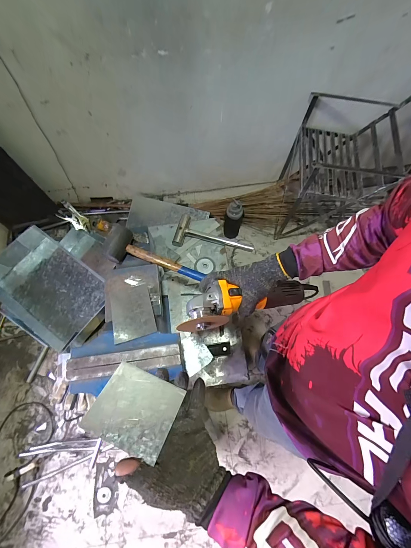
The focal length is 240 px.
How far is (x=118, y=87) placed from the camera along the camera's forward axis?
1.079 metres

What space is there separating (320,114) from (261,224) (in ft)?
1.961

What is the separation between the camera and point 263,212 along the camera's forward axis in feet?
4.715

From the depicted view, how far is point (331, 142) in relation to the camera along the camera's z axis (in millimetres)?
1219

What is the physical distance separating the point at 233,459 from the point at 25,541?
0.956 metres

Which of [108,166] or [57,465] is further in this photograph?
[108,166]

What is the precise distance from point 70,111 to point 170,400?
1264mm

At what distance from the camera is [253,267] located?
48.2 centimetres

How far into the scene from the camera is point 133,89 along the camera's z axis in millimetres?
1101

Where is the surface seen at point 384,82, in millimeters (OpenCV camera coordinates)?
(723, -766, 1019)

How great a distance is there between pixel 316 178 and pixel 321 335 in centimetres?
93.7

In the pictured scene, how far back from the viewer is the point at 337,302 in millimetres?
328

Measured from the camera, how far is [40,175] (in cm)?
144.2

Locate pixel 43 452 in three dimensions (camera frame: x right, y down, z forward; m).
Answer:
(-0.759, 0.844, 1.117)

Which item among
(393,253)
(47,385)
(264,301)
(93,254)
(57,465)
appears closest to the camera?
(393,253)

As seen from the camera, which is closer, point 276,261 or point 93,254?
point 276,261

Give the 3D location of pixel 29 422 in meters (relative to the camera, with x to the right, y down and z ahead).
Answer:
(-0.869, 0.739, 1.184)

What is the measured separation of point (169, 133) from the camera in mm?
1401

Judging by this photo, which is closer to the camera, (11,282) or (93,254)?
(11,282)

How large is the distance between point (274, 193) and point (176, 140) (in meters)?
0.633

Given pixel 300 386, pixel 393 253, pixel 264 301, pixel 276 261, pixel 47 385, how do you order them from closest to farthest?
pixel 393 253
pixel 300 386
pixel 276 261
pixel 264 301
pixel 47 385

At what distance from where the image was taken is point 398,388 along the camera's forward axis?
0.206 m

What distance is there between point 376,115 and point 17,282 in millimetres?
1625
